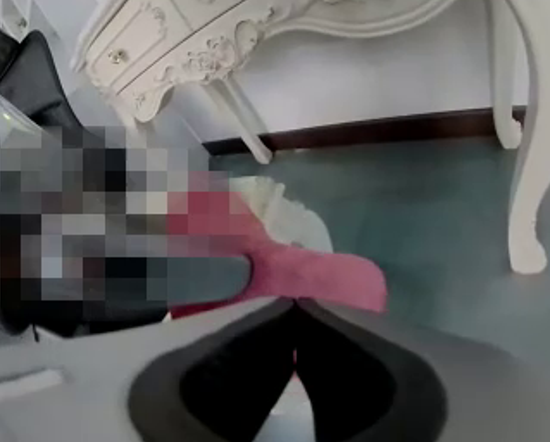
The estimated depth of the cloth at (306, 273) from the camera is 0.154 meters.
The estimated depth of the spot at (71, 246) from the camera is 0.098 meters.
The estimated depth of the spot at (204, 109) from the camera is 1.199 meters.
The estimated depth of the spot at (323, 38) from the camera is 0.641 meters.
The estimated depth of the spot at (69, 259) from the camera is 0.099 meters.
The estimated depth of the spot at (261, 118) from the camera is 1.067 meters.
